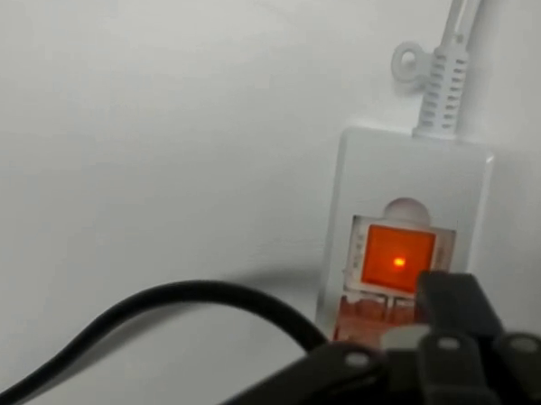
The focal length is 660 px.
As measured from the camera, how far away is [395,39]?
0.236 metres

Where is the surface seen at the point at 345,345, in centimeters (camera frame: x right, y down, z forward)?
(1.4, 2.7, 12.1)

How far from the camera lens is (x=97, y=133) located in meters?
0.260

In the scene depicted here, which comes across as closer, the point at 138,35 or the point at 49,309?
the point at 138,35

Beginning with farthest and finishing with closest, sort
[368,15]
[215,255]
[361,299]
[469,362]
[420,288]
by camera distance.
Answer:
1. [215,255]
2. [368,15]
3. [361,299]
4. [420,288]
5. [469,362]

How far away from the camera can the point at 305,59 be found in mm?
242

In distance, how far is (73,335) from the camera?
274 millimetres

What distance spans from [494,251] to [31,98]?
0.184 m

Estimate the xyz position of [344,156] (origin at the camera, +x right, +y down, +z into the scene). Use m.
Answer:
(0.023, -0.014, 0.207)

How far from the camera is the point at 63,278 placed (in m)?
0.271

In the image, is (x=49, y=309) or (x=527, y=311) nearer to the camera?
(x=527, y=311)

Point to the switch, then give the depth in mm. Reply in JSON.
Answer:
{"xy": [397, 260], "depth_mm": 209}

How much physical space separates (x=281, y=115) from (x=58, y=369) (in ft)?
0.449

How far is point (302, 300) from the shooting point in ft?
0.836

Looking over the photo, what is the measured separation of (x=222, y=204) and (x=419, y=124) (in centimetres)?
8.0

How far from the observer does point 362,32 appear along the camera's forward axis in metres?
0.237

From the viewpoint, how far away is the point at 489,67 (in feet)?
0.761

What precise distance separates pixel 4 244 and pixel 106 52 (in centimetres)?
8.7

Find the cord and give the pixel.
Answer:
(200,289)
